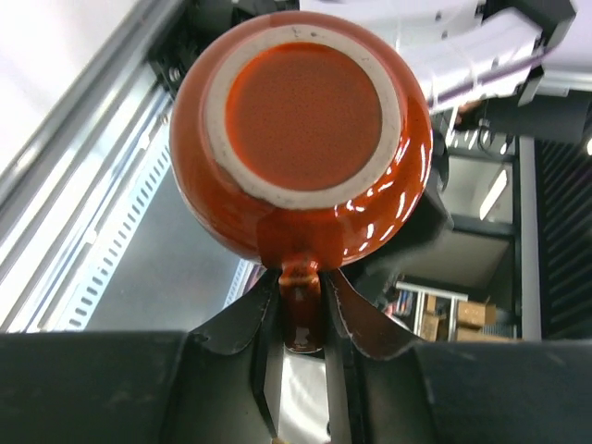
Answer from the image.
need width of the bright orange mug
(Unit: centimetres) Reply in plain English.
Somewhere near 7.9 cm.
